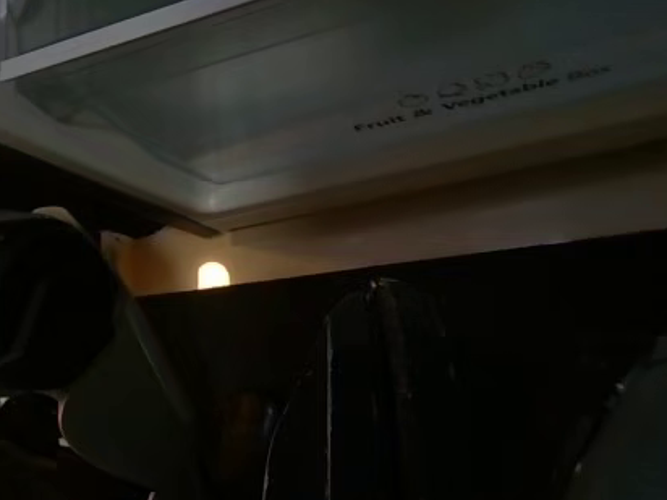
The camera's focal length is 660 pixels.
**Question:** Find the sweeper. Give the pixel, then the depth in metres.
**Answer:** sweeper not found

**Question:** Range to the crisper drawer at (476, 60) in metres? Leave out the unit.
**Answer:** 0.379

